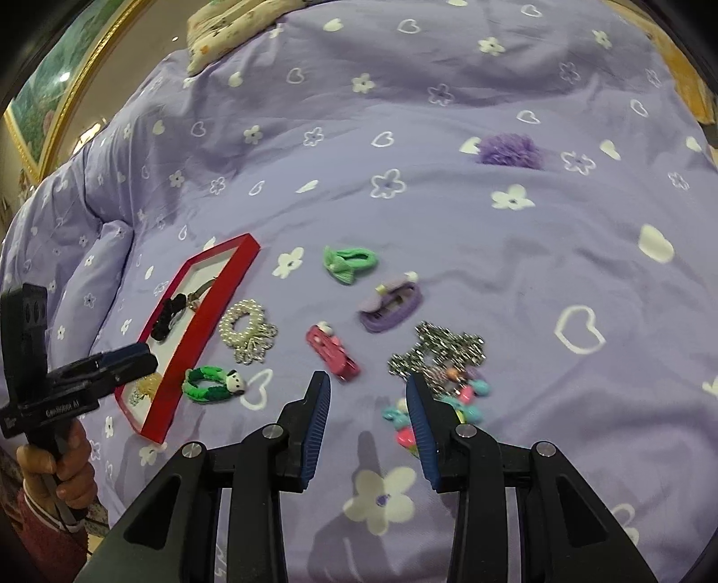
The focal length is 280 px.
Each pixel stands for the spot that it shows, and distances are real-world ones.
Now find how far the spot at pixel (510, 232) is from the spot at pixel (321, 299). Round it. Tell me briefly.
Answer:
Just about 0.18 m.
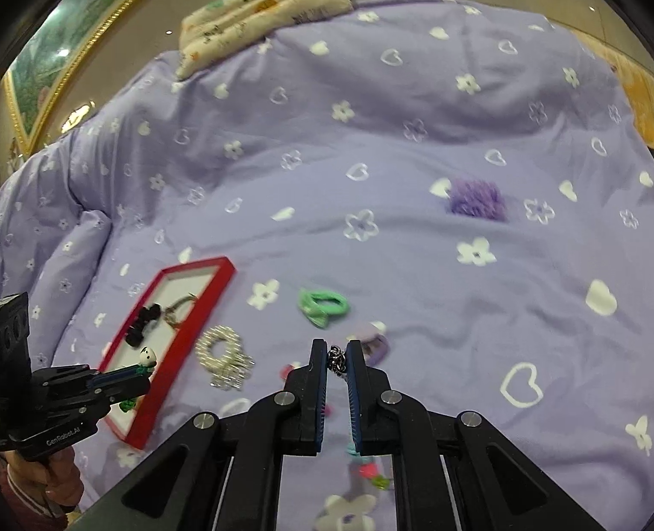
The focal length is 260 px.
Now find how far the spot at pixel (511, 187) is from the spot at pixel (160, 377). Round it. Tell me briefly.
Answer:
Just about 0.52 m.
